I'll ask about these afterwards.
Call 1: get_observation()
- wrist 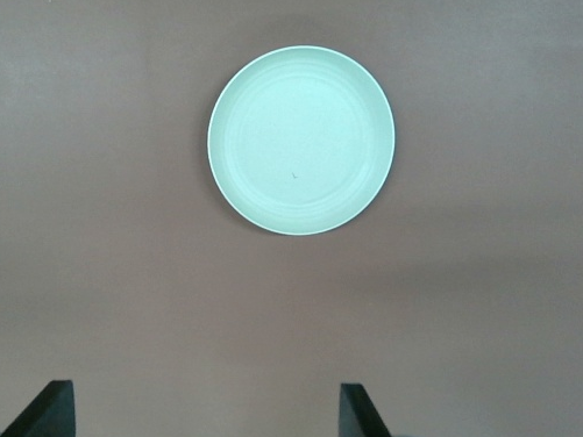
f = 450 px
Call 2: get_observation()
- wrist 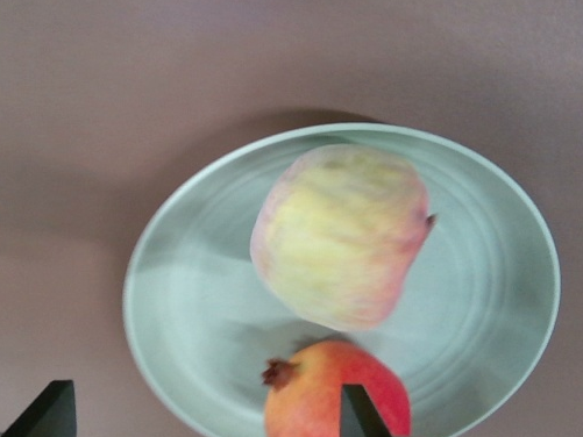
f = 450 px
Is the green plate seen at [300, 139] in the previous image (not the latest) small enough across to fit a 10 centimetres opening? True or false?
False
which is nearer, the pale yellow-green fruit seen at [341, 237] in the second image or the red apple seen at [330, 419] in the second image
The pale yellow-green fruit
